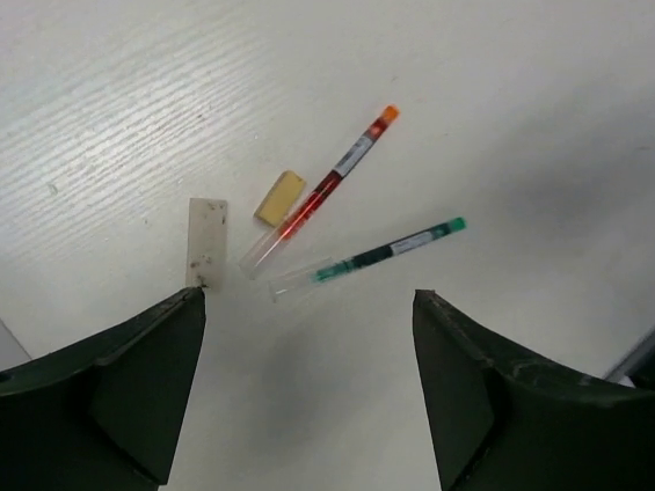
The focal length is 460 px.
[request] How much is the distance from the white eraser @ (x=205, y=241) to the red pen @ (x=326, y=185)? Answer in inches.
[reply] 3.2 in
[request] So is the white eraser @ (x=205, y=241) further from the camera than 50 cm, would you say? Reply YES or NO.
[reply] NO
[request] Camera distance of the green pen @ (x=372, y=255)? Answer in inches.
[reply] 11.8 in
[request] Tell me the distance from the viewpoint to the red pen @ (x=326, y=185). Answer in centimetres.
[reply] 28.6 cm
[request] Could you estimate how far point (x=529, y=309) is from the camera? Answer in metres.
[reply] 0.350 m
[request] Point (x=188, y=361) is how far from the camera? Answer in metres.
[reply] 0.130 m
